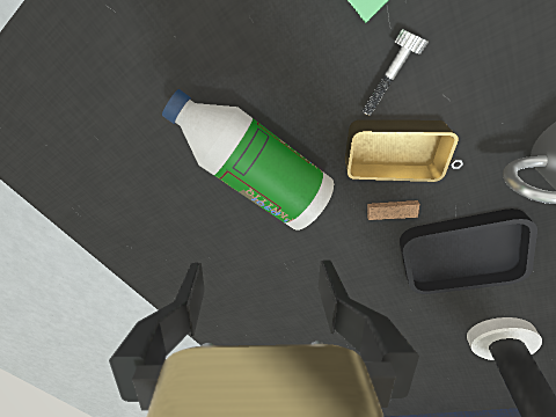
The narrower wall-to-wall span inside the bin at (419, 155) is 4.6 centimetres.
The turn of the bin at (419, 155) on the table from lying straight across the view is 0 degrees.
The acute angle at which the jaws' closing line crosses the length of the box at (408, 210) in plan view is 10 degrees.
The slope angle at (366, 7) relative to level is 0 degrees.
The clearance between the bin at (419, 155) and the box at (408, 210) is 4.4 centimetres.
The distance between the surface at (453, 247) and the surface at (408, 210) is 9.1 centimetres.
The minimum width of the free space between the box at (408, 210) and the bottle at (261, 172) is 6.7 centimetres.
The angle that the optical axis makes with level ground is 53 degrees.
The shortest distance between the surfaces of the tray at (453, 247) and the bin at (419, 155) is 8.2 centimetres.
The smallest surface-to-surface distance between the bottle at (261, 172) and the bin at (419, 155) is 1.6 centimetres.
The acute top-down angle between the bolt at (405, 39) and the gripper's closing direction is 68 degrees.
